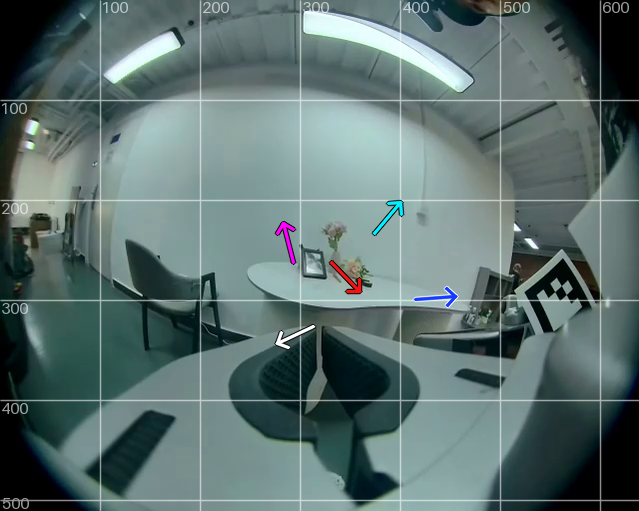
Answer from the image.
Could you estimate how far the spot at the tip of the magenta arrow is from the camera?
That's 100.6 cm.

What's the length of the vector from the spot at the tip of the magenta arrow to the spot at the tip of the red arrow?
approx 67.3 cm

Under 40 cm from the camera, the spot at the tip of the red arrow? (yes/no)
No

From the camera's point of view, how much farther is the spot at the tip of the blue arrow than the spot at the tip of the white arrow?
The spot at the tip of the blue arrow is farther by 108.1 cm.

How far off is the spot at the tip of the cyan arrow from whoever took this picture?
I'd estimate 106.7 cm.

